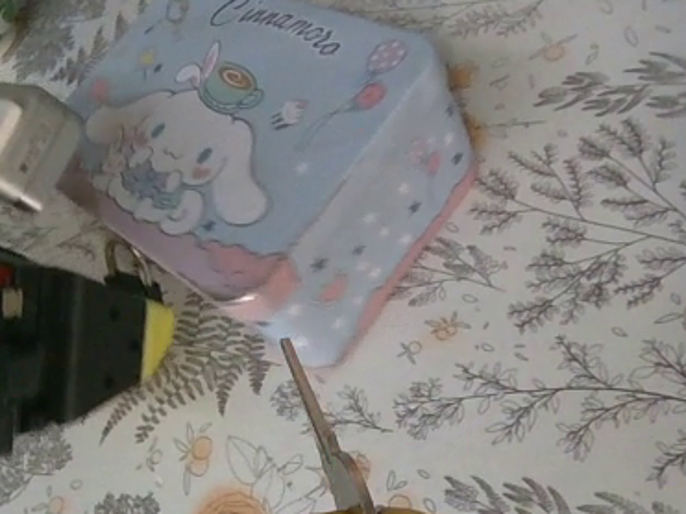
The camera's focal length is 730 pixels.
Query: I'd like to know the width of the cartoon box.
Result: Roughly 12.8 cm.
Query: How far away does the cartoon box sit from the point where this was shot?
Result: About 27.4 cm.
